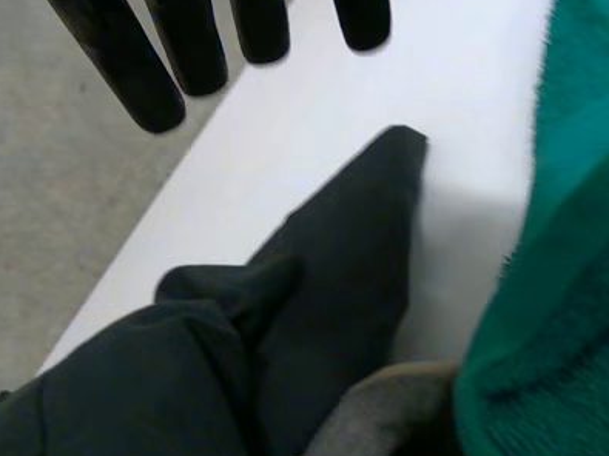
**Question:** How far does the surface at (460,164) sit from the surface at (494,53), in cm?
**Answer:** 6.9 cm.

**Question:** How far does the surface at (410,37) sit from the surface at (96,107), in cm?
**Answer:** 28.4 cm.

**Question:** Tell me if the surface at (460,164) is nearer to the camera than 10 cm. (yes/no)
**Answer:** No.

